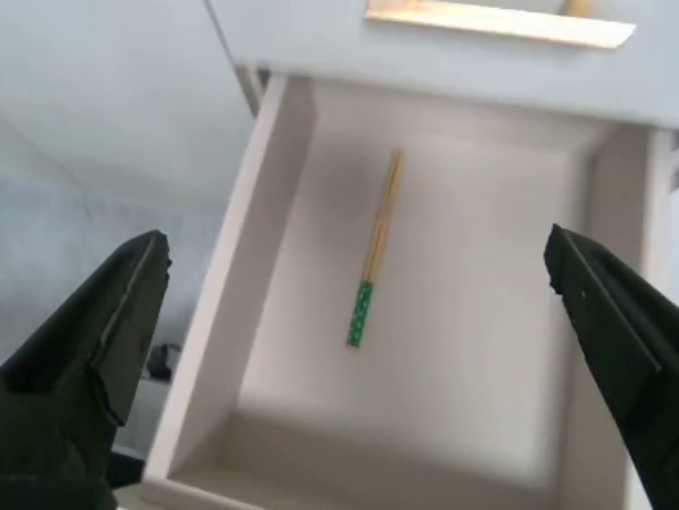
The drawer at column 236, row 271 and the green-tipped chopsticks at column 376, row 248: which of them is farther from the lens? green-tipped chopsticks
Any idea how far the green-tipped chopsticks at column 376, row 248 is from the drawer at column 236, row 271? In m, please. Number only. 0.178
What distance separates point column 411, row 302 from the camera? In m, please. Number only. 0.554
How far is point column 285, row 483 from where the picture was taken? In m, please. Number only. 0.487
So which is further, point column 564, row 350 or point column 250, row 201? point column 564, row 350
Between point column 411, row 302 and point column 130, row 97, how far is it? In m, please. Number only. 0.366
